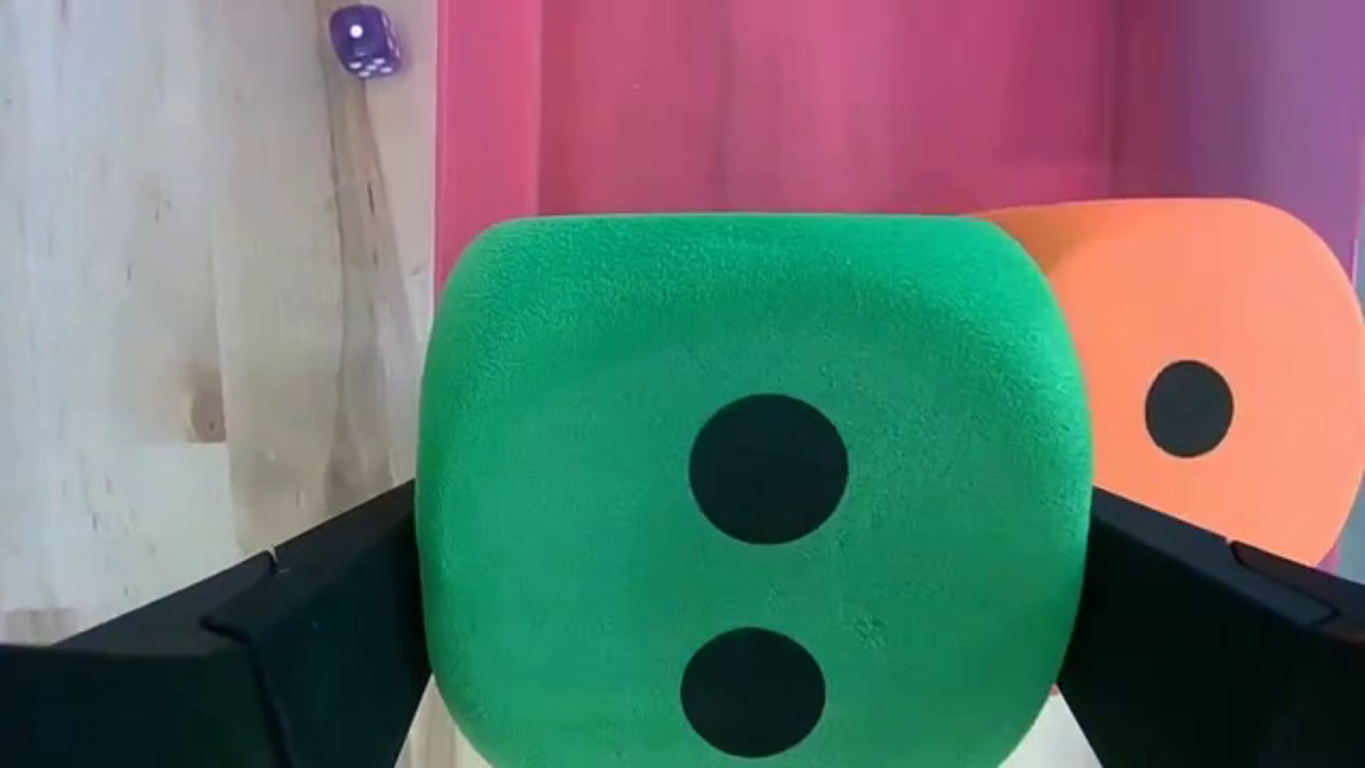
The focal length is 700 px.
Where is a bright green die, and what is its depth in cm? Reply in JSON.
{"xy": [745, 532], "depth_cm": 7.6}
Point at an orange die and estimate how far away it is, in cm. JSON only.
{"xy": [1216, 406], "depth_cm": 12.6}
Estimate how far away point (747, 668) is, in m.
0.079
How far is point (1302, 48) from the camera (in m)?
0.167
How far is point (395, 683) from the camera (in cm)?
8.3
